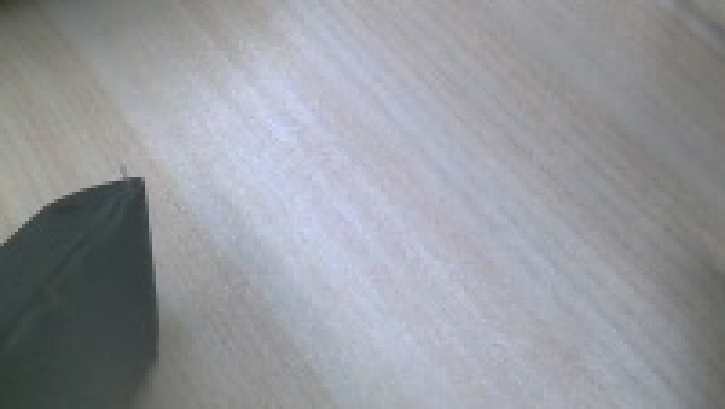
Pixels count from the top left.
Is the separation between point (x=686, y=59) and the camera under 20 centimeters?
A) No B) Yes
B

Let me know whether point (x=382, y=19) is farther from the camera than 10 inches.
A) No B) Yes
A

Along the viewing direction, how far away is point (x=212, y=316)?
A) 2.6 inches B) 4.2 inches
B

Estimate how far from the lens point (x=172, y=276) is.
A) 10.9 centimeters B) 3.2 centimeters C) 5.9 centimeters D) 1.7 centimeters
A

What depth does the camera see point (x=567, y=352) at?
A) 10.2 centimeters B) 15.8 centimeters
A

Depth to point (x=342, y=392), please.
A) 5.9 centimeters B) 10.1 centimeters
B

